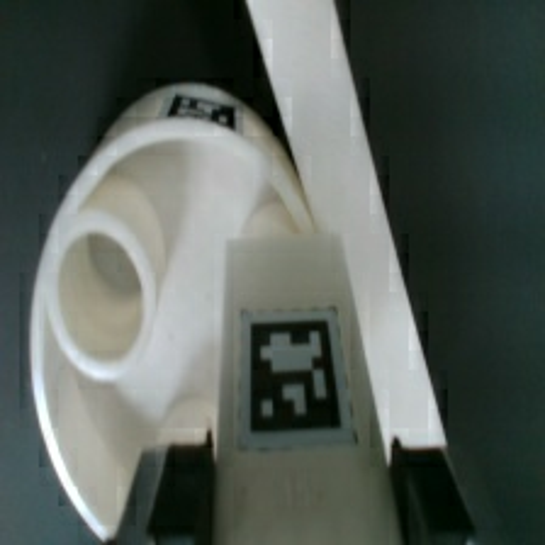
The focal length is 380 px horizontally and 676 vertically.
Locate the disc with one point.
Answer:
[135, 268]

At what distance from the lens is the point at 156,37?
0.127 meters

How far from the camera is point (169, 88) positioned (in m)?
0.127

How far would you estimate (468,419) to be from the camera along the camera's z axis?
0.180 meters

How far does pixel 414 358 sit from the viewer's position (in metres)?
0.133

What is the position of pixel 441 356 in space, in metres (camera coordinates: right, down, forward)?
(0.073, 0.022, 0.170)

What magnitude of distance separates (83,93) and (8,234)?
0.042 m

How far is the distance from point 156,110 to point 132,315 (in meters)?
0.043

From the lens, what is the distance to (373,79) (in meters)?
0.138

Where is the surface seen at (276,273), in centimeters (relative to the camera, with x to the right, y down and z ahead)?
(0.0, 0.1, 9.0)

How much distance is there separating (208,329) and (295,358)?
0.241 ft

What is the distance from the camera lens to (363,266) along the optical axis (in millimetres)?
122

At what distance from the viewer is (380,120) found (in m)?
0.142

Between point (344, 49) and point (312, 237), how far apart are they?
0.030 m

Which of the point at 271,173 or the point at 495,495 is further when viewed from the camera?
the point at 495,495

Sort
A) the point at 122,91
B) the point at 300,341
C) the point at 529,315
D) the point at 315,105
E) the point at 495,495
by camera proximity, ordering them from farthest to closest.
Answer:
the point at 495,495 > the point at 529,315 > the point at 122,91 > the point at 315,105 > the point at 300,341

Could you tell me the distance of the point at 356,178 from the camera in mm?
114

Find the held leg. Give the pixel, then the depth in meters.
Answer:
[298, 341], 0.082 meters

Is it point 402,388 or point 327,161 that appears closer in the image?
point 327,161
